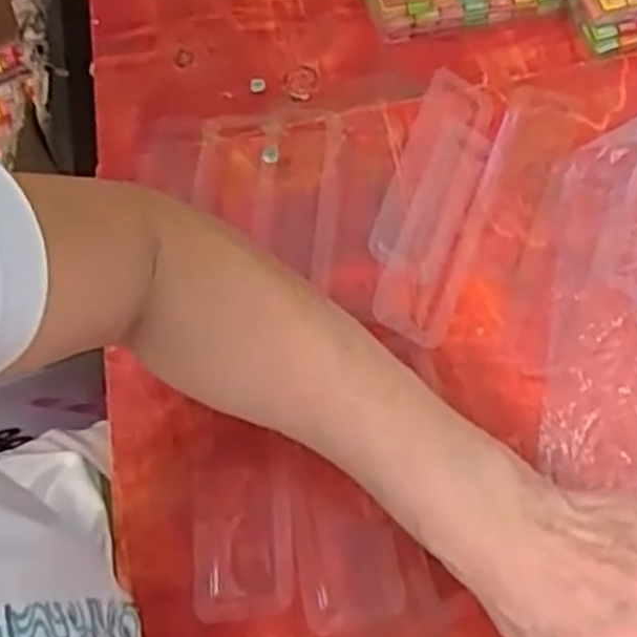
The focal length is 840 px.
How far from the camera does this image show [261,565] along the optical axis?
17.10 inches

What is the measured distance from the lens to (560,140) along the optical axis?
0.51 m

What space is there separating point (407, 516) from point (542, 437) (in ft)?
0.36

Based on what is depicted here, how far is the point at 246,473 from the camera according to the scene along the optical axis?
0.46 metres

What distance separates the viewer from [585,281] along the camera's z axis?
0.47 metres

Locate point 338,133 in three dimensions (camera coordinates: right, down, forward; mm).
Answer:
(13, -119, 533)

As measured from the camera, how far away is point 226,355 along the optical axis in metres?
0.37

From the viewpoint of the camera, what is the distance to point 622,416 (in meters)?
0.44

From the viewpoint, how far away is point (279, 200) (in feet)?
1.74

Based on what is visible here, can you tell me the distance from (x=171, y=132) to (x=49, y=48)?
19.1cm

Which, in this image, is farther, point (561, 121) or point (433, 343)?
point (561, 121)

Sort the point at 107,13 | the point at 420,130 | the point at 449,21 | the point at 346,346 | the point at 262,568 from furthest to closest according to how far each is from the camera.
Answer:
the point at 107,13
the point at 449,21
the point at 420,130
the point at 262,568
the point at 346,346

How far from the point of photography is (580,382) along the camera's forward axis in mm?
449

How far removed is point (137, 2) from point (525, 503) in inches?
17.51

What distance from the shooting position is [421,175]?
491mm

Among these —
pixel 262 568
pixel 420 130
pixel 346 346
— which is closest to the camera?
pixel 346 346

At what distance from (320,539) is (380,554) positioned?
0.03 metres

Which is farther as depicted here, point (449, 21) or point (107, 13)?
point (107, 13)

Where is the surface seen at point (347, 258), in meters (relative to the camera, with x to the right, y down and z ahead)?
(0.018, -0.036, 0.502)

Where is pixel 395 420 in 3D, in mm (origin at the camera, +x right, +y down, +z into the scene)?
(34, 43, 372)

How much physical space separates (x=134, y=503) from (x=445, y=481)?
17.6 centimetres

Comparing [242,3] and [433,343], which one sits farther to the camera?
[242,3]

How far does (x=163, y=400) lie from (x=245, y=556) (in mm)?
97
